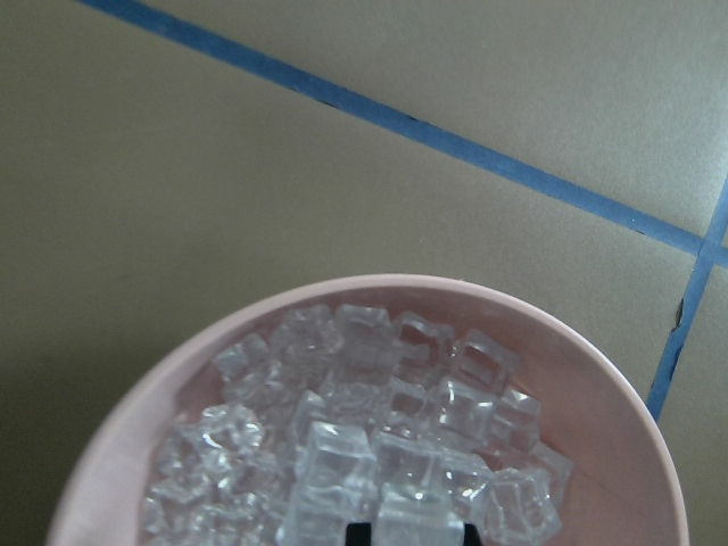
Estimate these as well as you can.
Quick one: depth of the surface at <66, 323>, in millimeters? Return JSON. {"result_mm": 231}
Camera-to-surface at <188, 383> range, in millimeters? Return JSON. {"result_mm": 189}
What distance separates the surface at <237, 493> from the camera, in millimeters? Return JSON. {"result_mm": 198}
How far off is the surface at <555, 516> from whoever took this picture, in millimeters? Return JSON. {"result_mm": 204}
